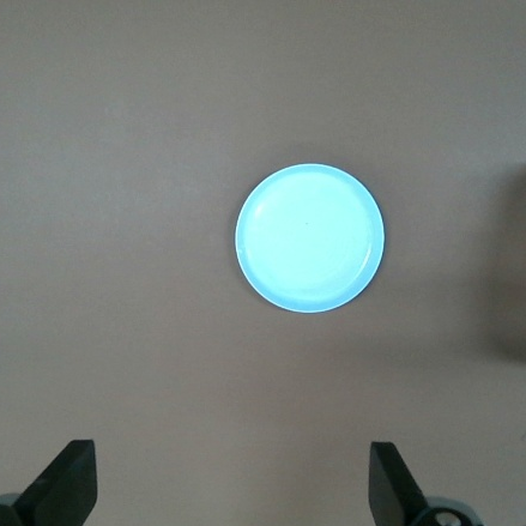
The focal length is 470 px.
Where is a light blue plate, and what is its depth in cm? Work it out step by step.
Pixel: (309, 227)
Edge pixels: (236, 238), (384, 238)
Size in pixels = 384 - 236 = 148 px
Actual size ~ 18.5 cm
Distance from the camera = focal length * actual size / size in pixels = 470 * 18.5 / 148 = 58.8 cm
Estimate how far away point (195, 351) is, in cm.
63.1
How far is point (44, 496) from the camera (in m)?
0.116
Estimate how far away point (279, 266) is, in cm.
60.3
